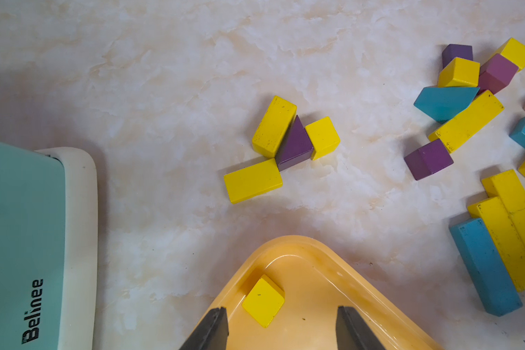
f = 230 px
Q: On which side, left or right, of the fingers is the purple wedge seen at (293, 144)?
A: Right, judging by the image.
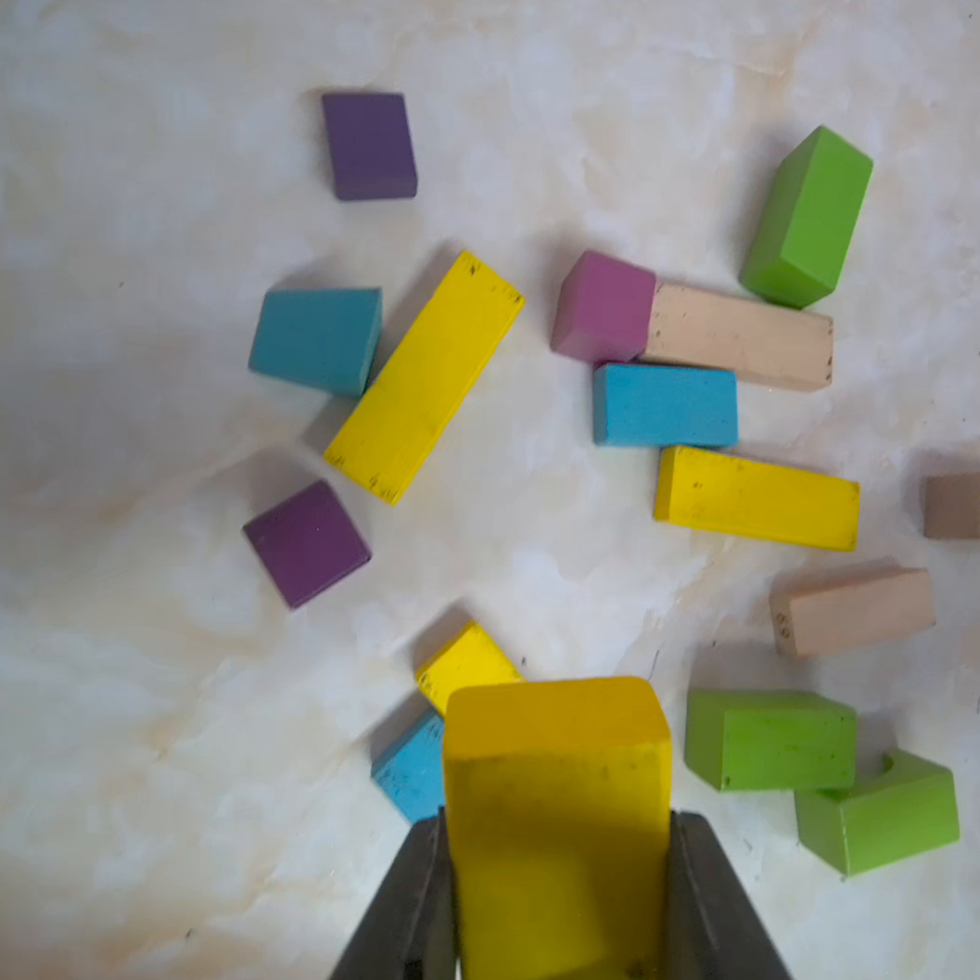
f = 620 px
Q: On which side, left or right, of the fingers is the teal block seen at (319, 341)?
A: Left, judging by the image.
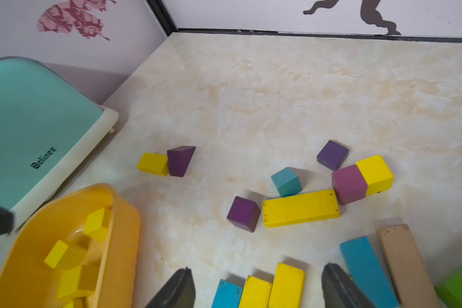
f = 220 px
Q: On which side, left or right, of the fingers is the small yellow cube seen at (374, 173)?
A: Right, judging by the image.
